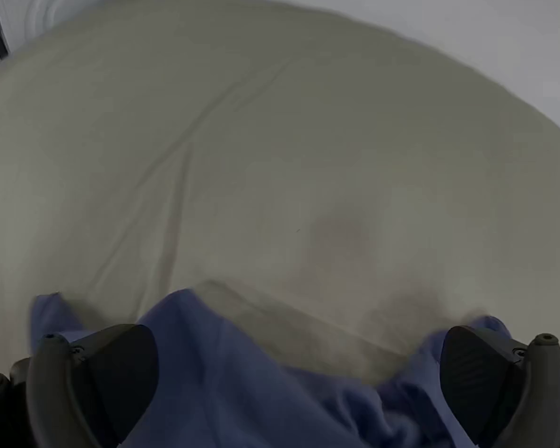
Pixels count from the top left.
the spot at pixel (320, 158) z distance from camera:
24 cm
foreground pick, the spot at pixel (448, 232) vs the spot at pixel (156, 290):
the spot at pixel (156, 290)
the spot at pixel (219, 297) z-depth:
17 cm
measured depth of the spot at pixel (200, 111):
26 cm
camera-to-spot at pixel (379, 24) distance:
58 cm
